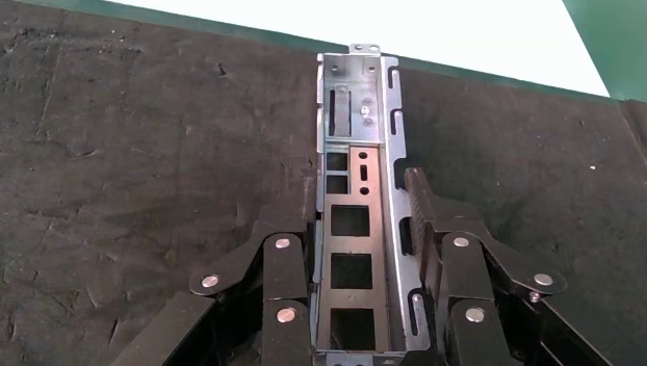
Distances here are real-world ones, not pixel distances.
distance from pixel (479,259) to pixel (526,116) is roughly 16.1 centimetres
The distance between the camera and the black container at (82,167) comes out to 15.9 centimetres.
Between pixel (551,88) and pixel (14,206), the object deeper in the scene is pixel (551,88).
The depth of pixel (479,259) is 11.2 centimetres.
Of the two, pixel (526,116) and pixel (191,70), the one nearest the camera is pixel (191,70).
